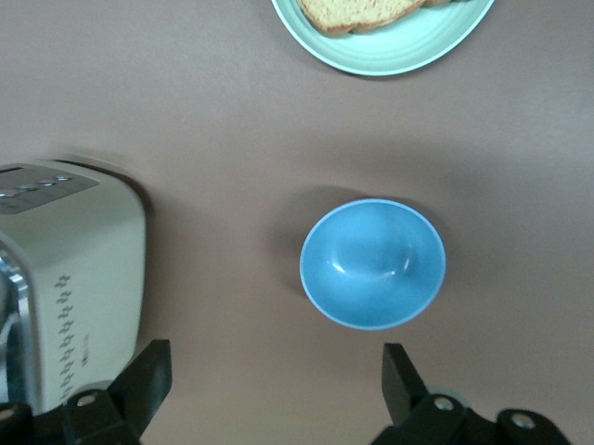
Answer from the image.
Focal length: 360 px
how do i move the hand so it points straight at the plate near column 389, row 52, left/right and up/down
3.5 inches to the right, 8.0 inches up.
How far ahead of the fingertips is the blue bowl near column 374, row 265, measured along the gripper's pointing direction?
8.9 inches.
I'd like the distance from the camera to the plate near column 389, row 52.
12.6 inches.
